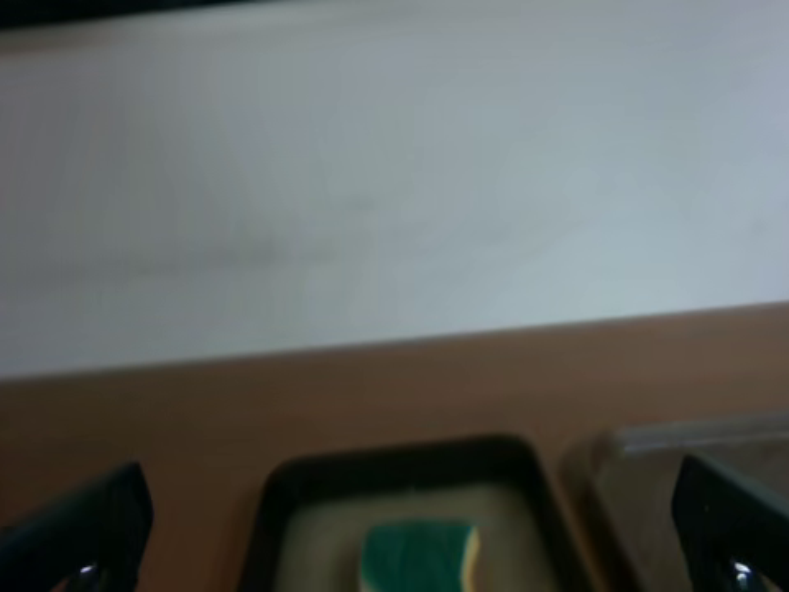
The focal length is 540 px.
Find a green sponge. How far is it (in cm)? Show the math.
Pixel: (419, 551)
Edges: (362, 555), (475, 555)
Size in pixels = 475 - 362 = 113 px
Actual size: about 6.6 cm
Depth = focal length * actual size / size in pixels = 540 * 6.6 / 113 = 31.5 cm
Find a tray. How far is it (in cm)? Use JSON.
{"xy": [492, 459], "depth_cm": 39.0}
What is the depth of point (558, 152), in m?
0.585
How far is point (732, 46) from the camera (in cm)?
55.3
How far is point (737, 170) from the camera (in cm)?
59.7
